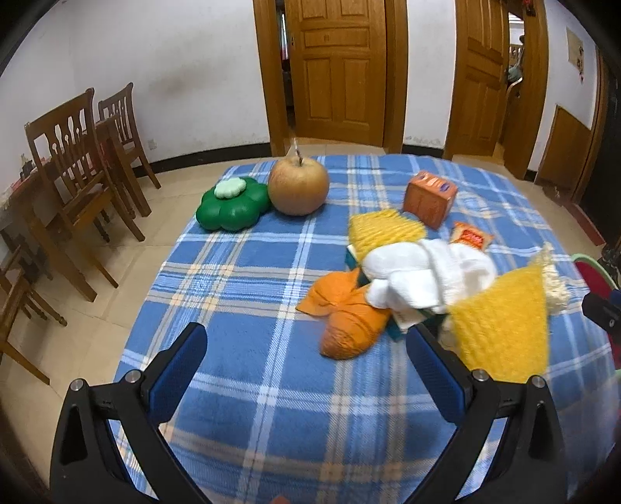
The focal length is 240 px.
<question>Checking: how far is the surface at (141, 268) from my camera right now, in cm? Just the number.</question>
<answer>103</answer>
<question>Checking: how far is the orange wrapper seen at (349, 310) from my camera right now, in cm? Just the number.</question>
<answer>15</answer>
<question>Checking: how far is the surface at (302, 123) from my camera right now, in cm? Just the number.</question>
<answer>190</answer>
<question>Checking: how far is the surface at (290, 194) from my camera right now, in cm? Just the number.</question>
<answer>23</answer>
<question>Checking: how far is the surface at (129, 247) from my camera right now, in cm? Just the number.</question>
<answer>116</answer>
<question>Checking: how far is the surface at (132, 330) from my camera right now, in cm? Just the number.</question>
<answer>17</answer>
